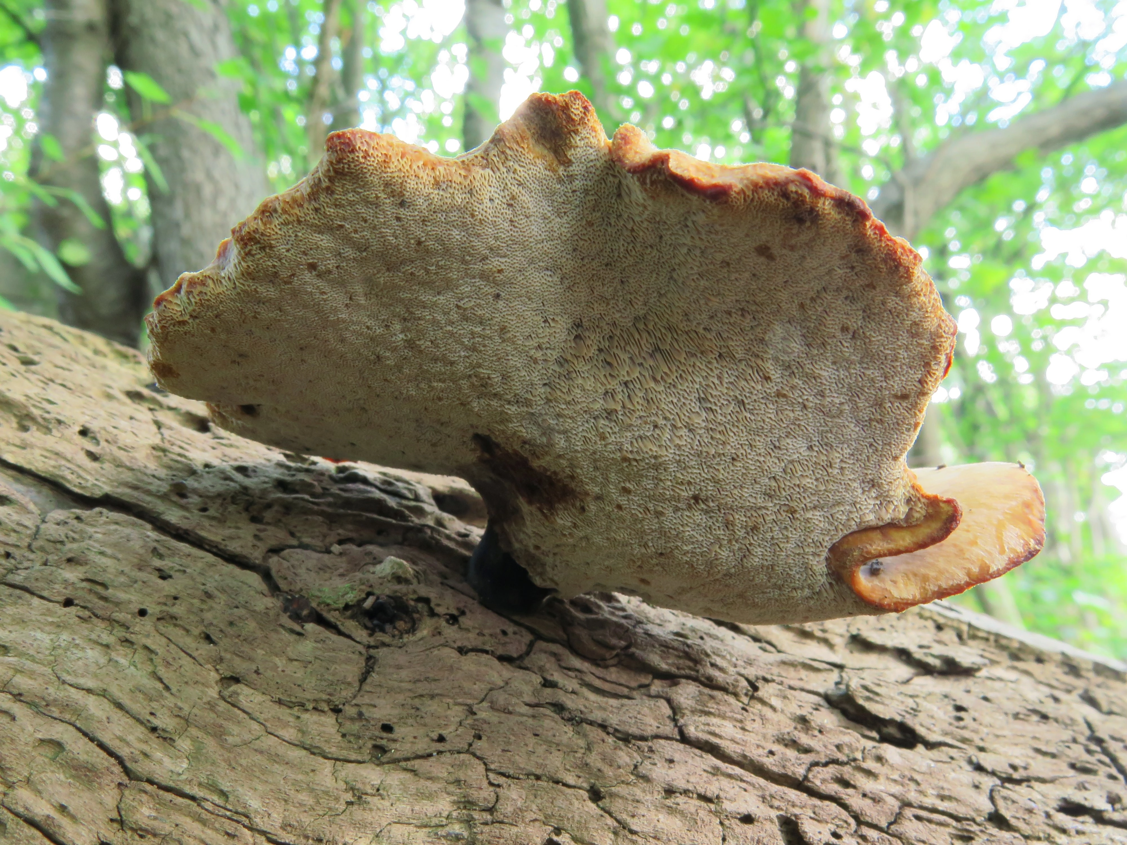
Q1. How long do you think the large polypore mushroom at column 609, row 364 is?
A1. 123mm.

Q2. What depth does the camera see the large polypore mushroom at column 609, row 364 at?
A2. 112mm.

